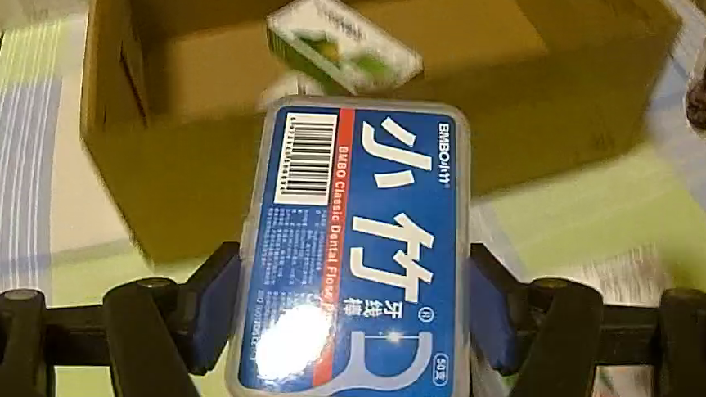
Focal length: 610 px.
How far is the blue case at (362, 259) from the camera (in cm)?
14.0
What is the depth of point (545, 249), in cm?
37.5
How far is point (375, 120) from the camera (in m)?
0.157
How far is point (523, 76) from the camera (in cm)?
31.1
